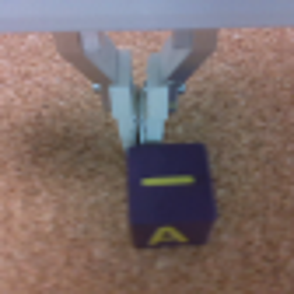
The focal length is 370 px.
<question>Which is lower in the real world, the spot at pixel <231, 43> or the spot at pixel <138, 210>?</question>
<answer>The spot at pixel <231, 43>.</answer>
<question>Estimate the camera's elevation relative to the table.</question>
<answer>About 17.0 cm.</answer>
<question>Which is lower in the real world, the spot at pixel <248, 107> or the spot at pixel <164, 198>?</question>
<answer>The spot at pixel <248, 107>.</answer>
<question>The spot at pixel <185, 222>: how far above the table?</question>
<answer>About 3.5 cm.</answer>
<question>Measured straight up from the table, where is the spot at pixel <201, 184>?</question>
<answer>About 3.6 cm.</answer>
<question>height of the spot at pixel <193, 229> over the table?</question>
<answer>About 2.8 cm.</answer>
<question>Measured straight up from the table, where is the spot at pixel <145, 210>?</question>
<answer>About 3.6 cm.</answer>
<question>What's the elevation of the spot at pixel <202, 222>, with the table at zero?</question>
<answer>About 3.5 cm.</answer>
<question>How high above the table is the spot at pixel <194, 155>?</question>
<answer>About 3.6 cm.</answer>
